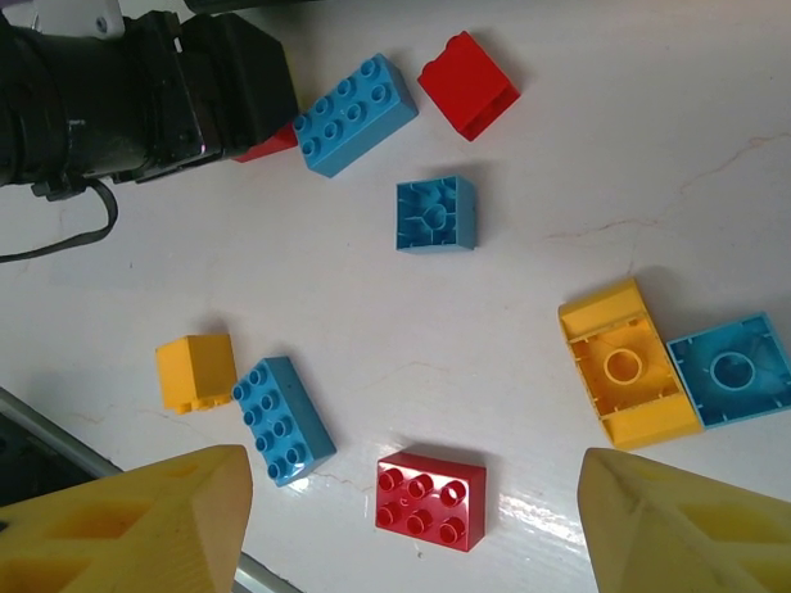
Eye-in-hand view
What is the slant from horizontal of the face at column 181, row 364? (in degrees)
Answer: 2
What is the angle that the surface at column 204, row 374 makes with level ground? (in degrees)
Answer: 88
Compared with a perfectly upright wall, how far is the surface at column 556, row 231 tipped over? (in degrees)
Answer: 90
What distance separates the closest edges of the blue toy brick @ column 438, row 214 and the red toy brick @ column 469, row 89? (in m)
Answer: 0.02
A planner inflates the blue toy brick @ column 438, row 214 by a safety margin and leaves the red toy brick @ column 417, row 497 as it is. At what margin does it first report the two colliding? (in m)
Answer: 0.10
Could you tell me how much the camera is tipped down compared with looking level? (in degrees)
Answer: 58
